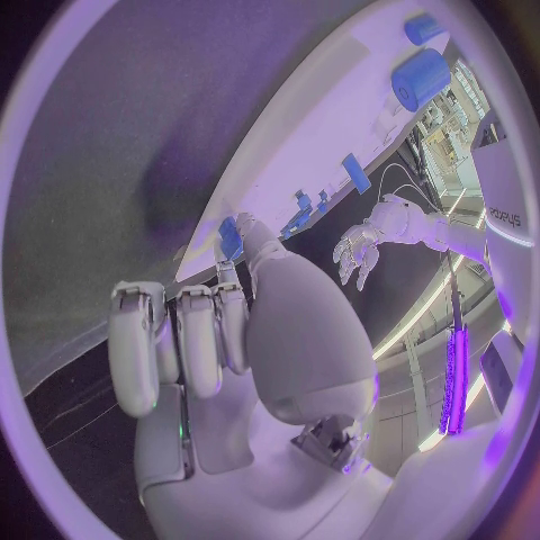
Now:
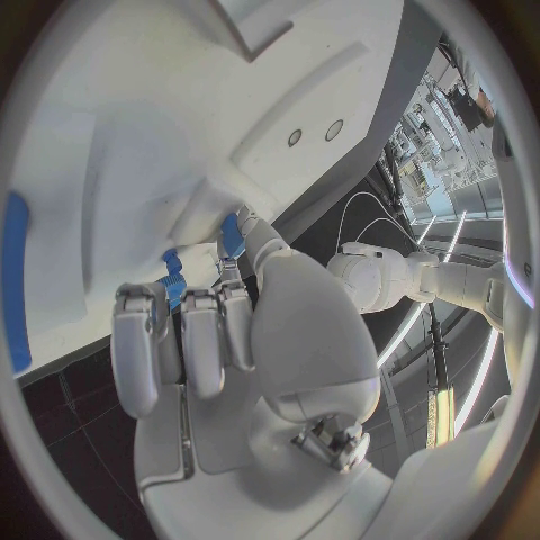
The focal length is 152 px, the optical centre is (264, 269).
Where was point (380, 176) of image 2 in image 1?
[409, 149]
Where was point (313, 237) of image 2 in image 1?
[354, 198]
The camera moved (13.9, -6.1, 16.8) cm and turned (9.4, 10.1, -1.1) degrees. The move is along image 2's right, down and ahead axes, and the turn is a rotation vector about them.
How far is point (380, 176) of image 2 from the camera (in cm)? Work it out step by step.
In image 1: (409, 149)
Lens distortion: too large to triangulate
Depth ≈ 54.8 cm
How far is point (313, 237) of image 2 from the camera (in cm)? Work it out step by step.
In image 1: (354, 198)
Lens distortion: too large to triangulate
Depth ≈ 64.1 cm
